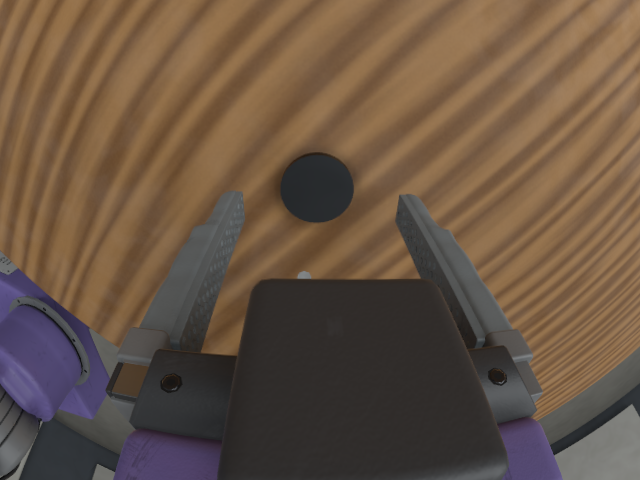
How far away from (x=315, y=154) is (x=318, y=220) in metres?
0.042

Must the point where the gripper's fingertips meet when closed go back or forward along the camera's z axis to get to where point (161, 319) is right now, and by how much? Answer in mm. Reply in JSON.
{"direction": "back", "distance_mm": 86}

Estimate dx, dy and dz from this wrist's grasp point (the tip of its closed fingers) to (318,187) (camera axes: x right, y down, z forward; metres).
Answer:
(-0.002, -0.013, 0.022)

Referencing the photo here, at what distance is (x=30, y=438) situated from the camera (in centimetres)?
21.7

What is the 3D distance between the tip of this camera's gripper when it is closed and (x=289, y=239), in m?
0.055

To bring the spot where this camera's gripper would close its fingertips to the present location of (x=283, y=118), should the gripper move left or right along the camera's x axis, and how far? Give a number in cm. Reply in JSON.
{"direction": "left", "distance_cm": 2.1}

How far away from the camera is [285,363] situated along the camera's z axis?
0.037m

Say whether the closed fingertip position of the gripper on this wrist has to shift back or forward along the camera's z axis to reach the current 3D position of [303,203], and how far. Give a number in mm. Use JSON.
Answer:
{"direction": "forward", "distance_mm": 27}

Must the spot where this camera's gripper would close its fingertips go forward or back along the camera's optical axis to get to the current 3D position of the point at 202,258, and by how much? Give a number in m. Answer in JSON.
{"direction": "back", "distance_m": 0.059}

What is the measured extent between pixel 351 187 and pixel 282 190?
41mm

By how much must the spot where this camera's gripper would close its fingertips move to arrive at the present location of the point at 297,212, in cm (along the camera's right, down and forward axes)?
(-1.5, 0.1, 3.0)

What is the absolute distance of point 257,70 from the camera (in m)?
0.158

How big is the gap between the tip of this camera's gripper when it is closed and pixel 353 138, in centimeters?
4.7

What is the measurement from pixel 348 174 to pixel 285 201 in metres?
0.041

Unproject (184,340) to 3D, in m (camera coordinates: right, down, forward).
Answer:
(-0.037, 0.027, 0.080)

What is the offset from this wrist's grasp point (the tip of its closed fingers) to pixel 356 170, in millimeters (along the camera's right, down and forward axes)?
(21, -24, 23)

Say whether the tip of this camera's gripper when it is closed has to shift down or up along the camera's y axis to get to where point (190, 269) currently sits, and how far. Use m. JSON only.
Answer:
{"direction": "down", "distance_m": 0.028}

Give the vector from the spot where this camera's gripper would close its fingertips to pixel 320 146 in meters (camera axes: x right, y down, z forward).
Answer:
(0.000, -0.037, 0.015)

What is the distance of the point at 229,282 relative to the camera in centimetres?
23.4

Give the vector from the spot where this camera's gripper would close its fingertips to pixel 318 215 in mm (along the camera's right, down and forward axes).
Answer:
(-2, 3, 32)
